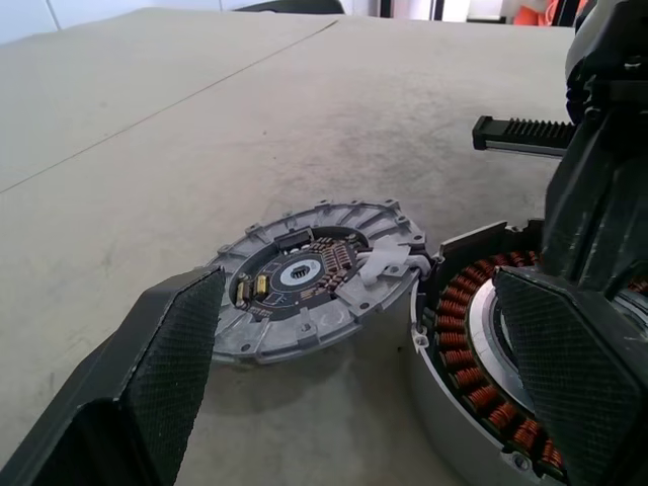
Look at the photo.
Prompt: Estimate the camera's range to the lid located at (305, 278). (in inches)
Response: I'd say 4.8 in.

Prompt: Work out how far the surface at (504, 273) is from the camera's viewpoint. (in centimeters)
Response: Estimated at 9.4 cm.

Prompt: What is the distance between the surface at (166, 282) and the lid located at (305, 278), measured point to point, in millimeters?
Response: approx 49 mm

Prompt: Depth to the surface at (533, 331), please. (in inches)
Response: Somewhere near 3.3 in.

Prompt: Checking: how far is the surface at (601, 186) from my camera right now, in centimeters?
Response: Somewhere near 10.2 cm.

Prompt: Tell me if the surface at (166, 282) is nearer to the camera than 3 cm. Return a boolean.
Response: False

